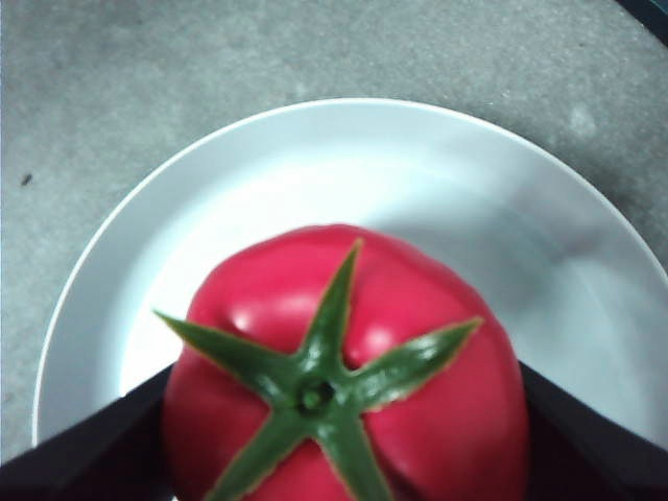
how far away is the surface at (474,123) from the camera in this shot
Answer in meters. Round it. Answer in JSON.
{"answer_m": 0.13}
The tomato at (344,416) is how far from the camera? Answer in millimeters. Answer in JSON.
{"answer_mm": 72}
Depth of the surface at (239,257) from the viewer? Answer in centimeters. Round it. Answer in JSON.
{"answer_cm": 9}
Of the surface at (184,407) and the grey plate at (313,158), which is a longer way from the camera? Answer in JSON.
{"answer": "grey plate at (313,158)"}
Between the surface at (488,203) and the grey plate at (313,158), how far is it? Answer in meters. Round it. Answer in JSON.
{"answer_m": 0.05}
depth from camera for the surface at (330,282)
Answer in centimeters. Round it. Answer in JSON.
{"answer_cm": 8}
